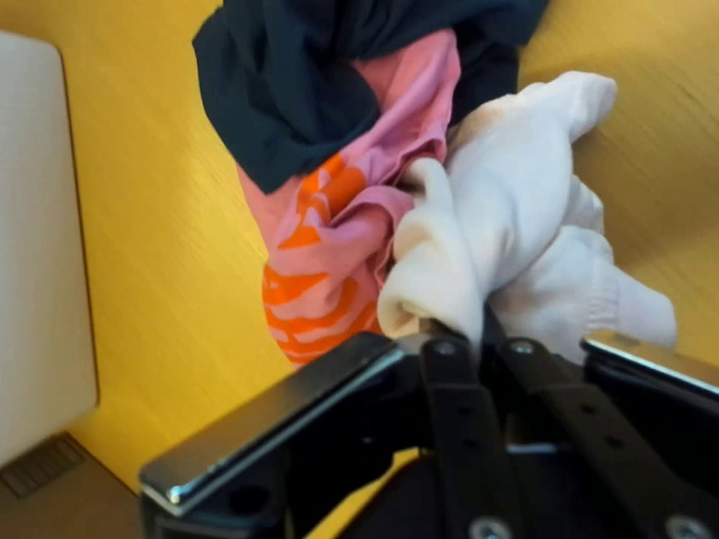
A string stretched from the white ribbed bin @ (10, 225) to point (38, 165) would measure 60 millimeters.
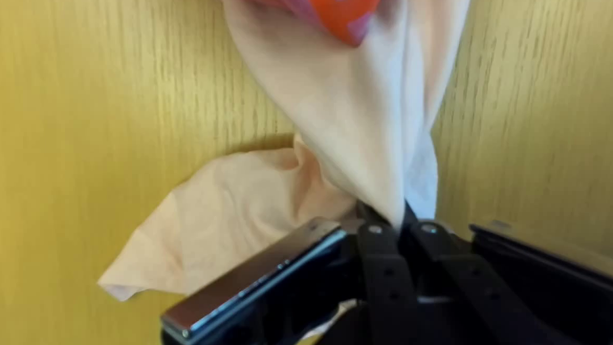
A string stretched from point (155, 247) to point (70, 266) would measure 70 millimeters.
